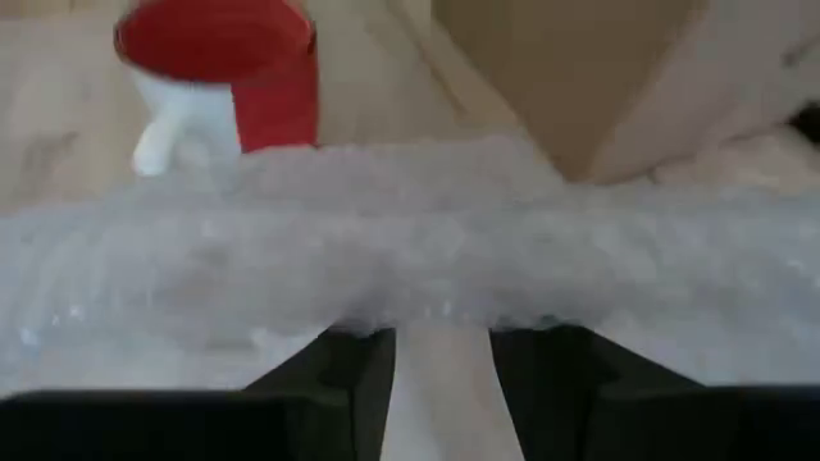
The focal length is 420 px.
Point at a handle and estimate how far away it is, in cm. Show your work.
Position in the image: (167, 127)
Opposite edges: (145, 132), (175, 144)
Apparent size = √((175 - 145)² + (144 - 132)²) = 32 px
Actual size ≈ 1.4 cm
Distance from the camera = focal length · actual size / apparent size = 420 · 1.4 / 32 = 18.4 cm
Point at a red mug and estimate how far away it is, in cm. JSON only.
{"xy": [218, 55], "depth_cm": 21.4}
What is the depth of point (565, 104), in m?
0.289
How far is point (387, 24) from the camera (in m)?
0.414
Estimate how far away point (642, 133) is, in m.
0.284
